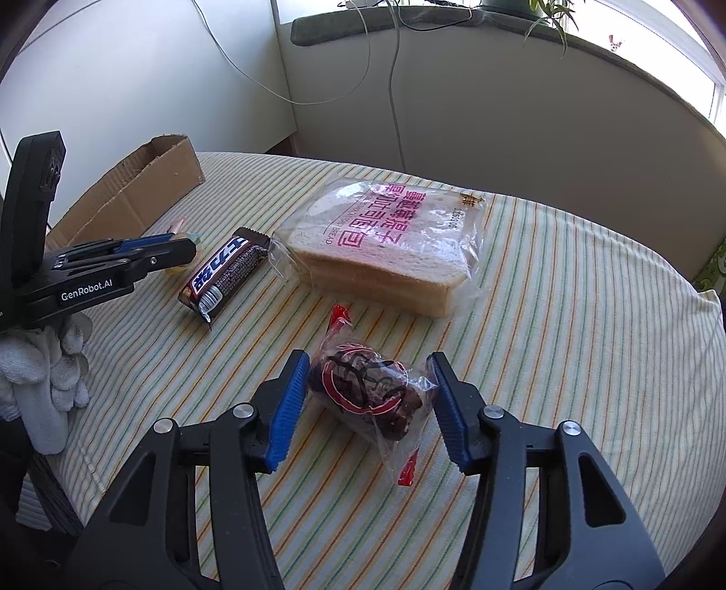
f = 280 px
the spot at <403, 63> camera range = 40.8 centimeters.
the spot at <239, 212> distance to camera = 23.2 centimeters.
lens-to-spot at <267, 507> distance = 9.6 centimeters.
